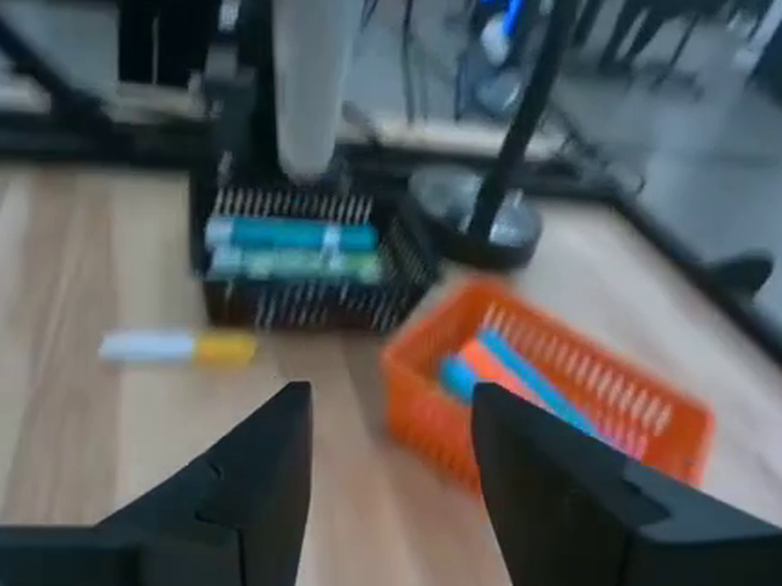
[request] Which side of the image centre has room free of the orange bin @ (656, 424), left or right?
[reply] left
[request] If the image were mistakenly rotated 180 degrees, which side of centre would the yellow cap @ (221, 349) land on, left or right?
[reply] right
